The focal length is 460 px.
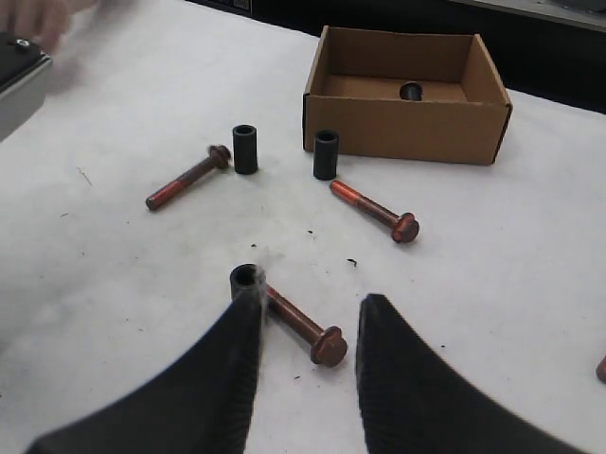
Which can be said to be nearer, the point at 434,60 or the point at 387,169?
the point at 387,169

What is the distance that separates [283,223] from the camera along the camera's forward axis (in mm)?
295

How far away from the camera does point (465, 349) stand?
22.9 cm

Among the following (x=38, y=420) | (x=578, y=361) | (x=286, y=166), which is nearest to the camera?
(x=38, y=420)

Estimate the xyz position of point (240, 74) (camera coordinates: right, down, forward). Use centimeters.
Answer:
(-7.1, -13.6, 47.0)

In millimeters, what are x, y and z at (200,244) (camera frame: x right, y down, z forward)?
(-66, 23, 278)

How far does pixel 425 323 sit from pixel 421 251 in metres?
0.053

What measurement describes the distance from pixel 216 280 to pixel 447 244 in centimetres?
14.2

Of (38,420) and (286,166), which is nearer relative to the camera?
(38,420)

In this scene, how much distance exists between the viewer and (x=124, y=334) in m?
0.229

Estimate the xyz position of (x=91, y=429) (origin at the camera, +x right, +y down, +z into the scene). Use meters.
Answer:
(-0.029, 0.029, 0.061)

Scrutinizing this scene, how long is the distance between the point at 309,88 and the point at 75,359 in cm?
23.3

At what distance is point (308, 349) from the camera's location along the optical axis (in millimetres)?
225

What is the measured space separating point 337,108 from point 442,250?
0.132 metres

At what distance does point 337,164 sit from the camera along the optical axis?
350 millimetres

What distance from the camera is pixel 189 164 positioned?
1.126 ft

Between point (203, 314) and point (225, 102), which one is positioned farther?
point (225, 102)

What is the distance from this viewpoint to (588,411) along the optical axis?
20.6 cm

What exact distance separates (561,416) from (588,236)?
136 mm

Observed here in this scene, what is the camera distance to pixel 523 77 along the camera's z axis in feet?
1.622

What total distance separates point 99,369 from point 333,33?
358mm

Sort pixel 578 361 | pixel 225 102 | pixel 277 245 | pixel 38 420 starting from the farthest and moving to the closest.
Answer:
pixel 225 102 > pixel 277 245 > pixel 578 361 > pixel 38 420

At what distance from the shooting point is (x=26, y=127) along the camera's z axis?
14.78 inches
